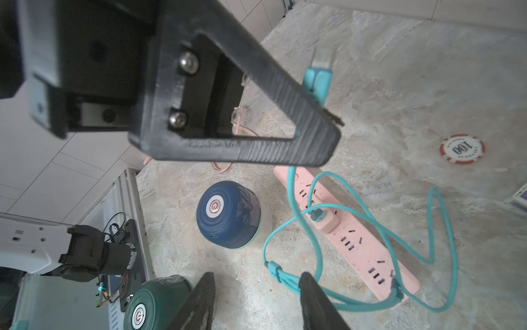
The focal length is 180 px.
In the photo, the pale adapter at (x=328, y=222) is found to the right of the gripper.
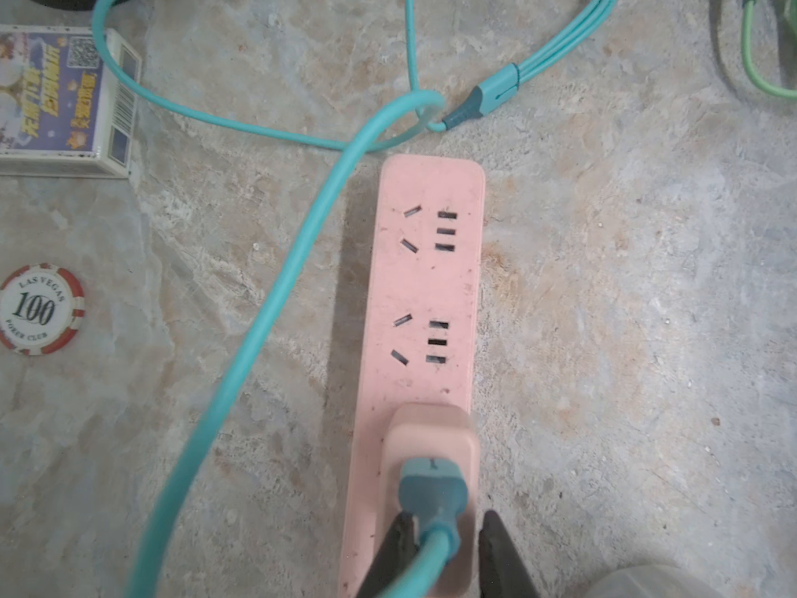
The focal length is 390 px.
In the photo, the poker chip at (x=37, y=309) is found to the left of the gripper.
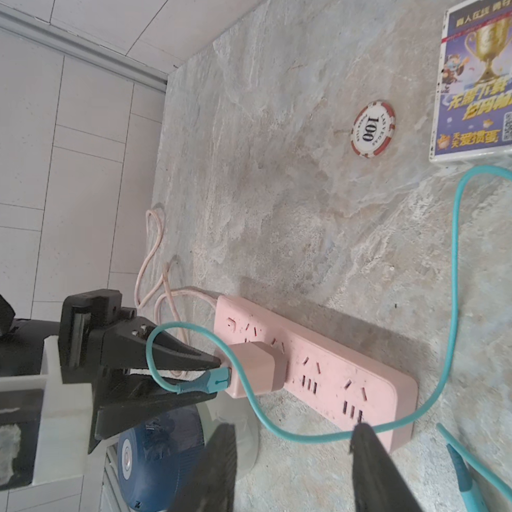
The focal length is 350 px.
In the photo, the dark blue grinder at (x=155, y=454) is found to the left of the gripper.
